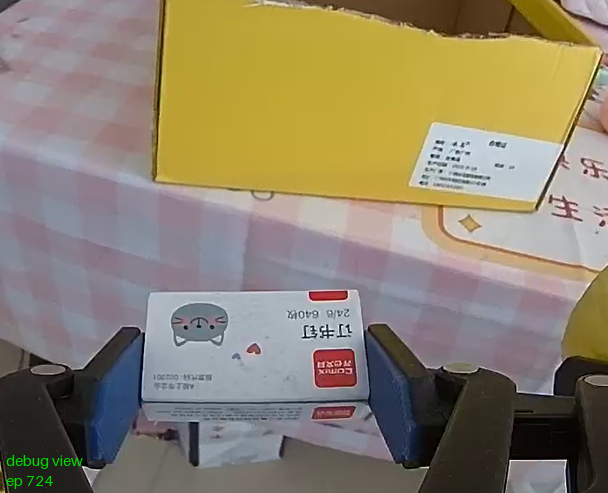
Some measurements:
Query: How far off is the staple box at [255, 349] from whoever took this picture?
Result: 5.7 in, roughly.
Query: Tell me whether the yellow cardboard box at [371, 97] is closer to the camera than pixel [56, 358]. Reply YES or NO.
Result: YES.
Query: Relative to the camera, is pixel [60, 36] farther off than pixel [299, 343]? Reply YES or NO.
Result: YES.
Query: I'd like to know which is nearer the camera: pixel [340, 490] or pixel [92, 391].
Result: Pixel [92, 391] is nearer.
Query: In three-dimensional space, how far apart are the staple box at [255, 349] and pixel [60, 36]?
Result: Close to 16.3 in.
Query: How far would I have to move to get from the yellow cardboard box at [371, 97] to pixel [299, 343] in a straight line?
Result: The distance is about 8.4 in.
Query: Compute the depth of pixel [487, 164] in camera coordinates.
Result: Depth: 14.5 in.
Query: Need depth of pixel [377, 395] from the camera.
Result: About 5.0 in.
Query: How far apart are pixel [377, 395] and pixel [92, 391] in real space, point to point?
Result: About 2.2 in, straight-line.
